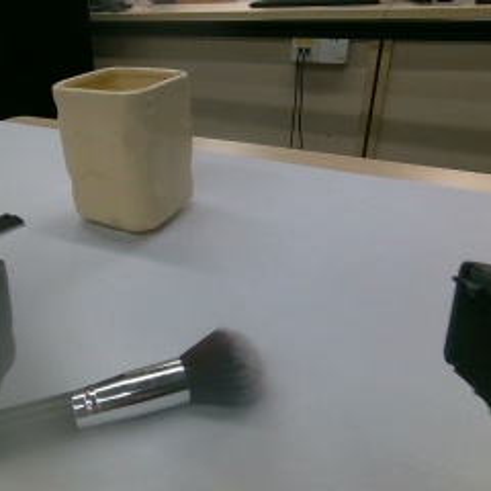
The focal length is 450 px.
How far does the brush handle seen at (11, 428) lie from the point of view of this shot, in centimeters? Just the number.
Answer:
19.6
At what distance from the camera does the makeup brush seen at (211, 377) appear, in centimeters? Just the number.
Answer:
20.1
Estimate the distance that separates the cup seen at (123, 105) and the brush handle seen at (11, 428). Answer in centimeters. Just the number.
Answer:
19.9
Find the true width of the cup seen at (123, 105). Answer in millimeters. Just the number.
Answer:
96
